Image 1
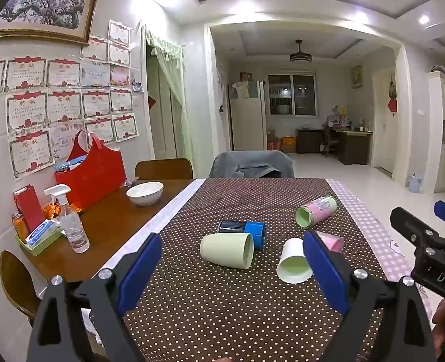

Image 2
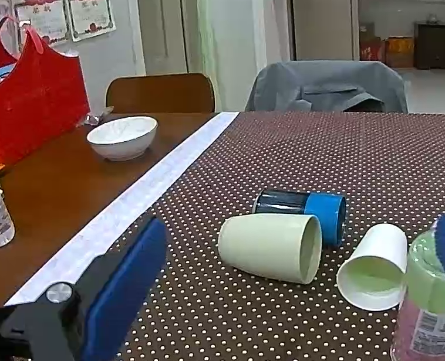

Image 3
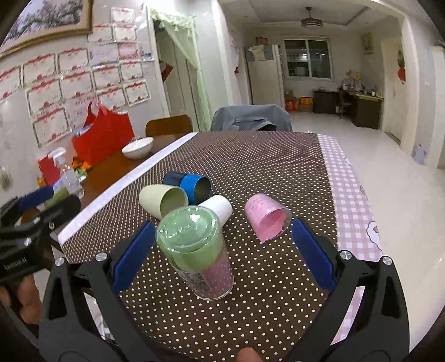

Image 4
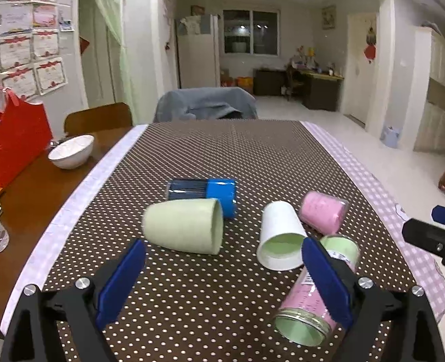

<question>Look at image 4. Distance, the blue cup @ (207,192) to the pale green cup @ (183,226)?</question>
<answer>About 78 mm apart.</answer>
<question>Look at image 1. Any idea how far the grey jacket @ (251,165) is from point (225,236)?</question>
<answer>~818 mm</answer>
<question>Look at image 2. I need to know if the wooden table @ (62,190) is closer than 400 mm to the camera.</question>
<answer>no</answer>
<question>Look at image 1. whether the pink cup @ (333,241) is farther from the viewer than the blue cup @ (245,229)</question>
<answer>no</answer>
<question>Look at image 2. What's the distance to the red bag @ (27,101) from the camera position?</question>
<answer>About 865 mm from the camera.</answer>
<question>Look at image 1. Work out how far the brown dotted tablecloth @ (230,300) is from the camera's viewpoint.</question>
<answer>Maybe 303 mm.</answer>
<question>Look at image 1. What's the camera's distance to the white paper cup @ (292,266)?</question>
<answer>331 mm from the camera.</answer>
